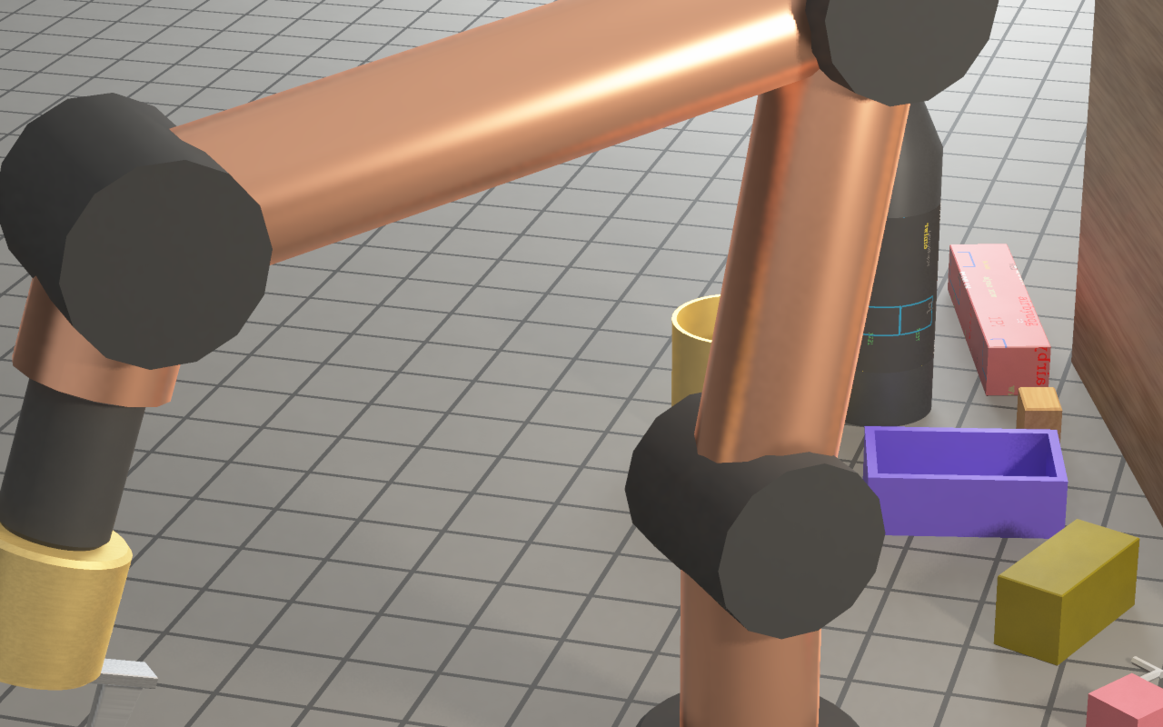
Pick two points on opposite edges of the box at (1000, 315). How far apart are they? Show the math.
Physical size ≈ 5.3 cm
Endpoints: (962, 329), (1032, 304)
Size in the image = √((1032 - 962)² + (329 - 304)²) = 74 px
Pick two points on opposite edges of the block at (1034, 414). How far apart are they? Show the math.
Physical size ≈ 2.9 cm
Endpoints: (1016, 413), (1061, 416)
Size in the image = √((1061 - 1016)² + (416 - 413)²) = 45 px
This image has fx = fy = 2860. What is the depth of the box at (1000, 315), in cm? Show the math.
Depth = focal length · physical size / size in the image = 2860 · 5.3 / 74 = 204.8 cm
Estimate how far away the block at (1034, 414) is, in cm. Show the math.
Depth = focal length · physical size / size in the image = 2860 · 2.9 / 45 = 184.3 cm
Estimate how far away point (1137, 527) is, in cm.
178.1
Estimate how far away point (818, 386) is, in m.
1.38
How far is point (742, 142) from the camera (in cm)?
246.0
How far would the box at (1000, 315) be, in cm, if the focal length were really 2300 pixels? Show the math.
Depth = focal length · physical size / size in the image = 2300 · 5.3 / 74 = 164.7 cm
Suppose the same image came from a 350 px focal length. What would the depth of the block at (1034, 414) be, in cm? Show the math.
Depth = focal length · physical size / size in the image = 350 · 2.9 / 45 = 22.6 cm
